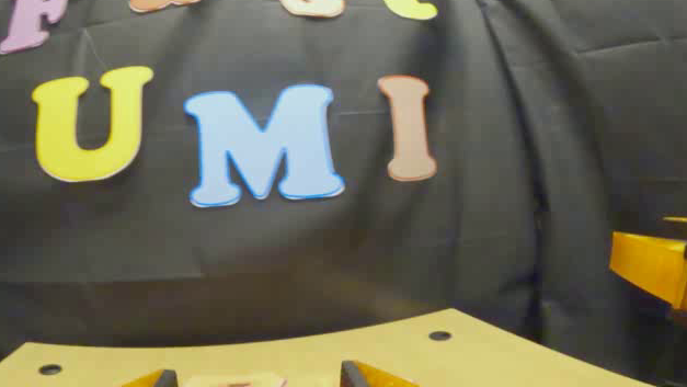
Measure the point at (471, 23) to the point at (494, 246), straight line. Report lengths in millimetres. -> ~865 millimetres
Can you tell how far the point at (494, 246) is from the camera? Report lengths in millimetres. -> ~1077 millimetres
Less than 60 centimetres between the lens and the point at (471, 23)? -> no
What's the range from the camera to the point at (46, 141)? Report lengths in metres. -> ~0.749 metres
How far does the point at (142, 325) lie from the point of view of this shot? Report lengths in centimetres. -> ~78.6 centimetres
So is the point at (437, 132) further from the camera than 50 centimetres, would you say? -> yes
